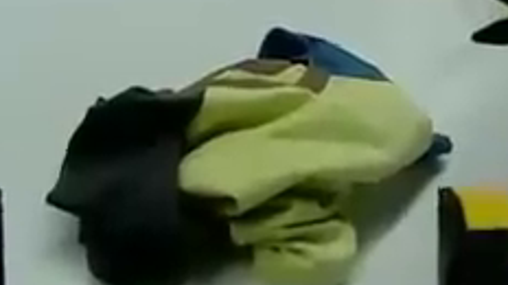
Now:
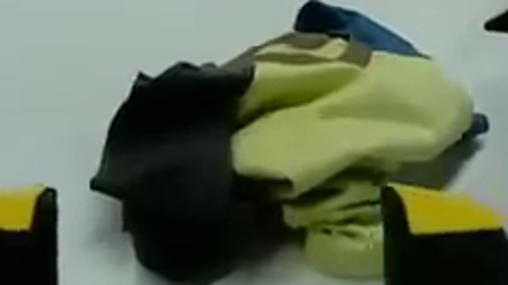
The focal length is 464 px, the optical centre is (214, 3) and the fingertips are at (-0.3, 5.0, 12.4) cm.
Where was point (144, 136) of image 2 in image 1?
[98, 155]
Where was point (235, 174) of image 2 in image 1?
[181, 191]
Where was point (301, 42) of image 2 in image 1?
[259, 68]
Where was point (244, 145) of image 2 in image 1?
[191, 165]
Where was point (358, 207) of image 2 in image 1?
[304, 225]
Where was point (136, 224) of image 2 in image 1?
[91, 238]
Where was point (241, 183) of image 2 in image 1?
[187, 200]
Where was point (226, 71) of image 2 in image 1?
[181, 95]
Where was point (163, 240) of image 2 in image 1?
[115, 253]
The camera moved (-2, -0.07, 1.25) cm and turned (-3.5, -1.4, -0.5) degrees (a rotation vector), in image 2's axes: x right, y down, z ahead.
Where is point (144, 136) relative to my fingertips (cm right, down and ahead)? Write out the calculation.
Match in image 1: (98, 155)
Lens distortion: too large to triangulate
Depth by eye ≈ 22.0 cm
Right of the camera ≈ -3.5 cm
Down from the camera ≈ 6.5 cm
From the fingertips = (right, down, depth) − fingertips = (-3.5, 6.5, 22.0) − (-0.3, 5.0, 12.4) = (-3.2, 1.5, 9.6) cm
If I closed now, would that point be between the fingertips? no
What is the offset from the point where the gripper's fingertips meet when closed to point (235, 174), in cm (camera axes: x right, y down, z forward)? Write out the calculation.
Match in image 1: (181, 191)
Lens distortion: large, but it has little effect on this depth
Without the rotation = (181, 191) rotated by (3.5, 1.4, 0.5) degrees = (192, 158)
Shift in x = 192 − 235 = -43 px
Pixels from centre = 192 − 214 = -22 px
Depth = (focal length × move right − pixels from centre × move ahead) / shift = (464 × (-2) − (-22) × 1.25) / (-43) = (-928 − (-27.5)) / (-43) = -900.5 / (-43) = 20.9 cm
Right of the camera ≈ 1.0 cm
Down from the camera ≈ 8.1 cm
From the fingertips = (right, down, depth) − fingertips = (1.0, 8.1, 20.9) − (-0.3, 5.0, 12.4) = (1.3, 3.1, 8.5) cm
If I closed now, would that point be between the fingertips? no
